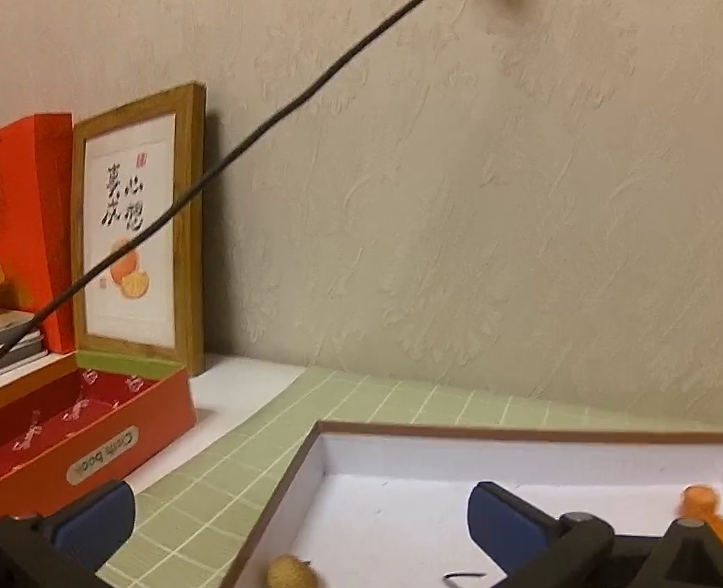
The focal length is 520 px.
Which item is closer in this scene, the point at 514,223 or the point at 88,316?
the point at 514,223

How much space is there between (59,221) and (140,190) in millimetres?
176

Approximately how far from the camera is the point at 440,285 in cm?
52.7

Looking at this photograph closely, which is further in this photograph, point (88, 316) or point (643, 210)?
point (88, 316)

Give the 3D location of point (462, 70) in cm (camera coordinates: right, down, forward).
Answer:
(10.1, -21.9, 46.6)

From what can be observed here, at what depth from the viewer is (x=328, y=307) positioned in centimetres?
58.9

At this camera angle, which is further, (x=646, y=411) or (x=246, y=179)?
(x=246, y=179)

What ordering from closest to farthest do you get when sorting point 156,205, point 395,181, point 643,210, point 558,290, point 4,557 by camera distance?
1. point 4,557
2. point 643,210
3. point 558,290
4. point 395,181
5. point 156,205

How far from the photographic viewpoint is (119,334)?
2.089ft

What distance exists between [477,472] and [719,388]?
0.942ft

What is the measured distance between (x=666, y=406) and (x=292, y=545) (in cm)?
38.9

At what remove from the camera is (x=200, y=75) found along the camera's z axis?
588mm

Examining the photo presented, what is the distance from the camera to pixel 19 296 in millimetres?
697

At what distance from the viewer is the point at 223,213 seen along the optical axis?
2.035ft

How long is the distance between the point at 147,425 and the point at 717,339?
53.2 centimetres

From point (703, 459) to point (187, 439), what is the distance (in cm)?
43.7

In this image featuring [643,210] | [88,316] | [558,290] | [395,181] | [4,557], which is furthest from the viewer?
[88,316]

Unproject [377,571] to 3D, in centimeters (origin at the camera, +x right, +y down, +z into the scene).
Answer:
(1.2, 16.0, 27.2)

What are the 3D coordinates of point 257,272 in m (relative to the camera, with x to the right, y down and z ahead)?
(-0.125, -0.027, 0.619)

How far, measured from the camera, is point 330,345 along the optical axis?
0.599 m

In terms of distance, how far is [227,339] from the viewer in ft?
2.174

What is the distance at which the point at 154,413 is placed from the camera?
40.4 cm

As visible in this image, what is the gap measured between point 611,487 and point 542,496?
0.186 ft
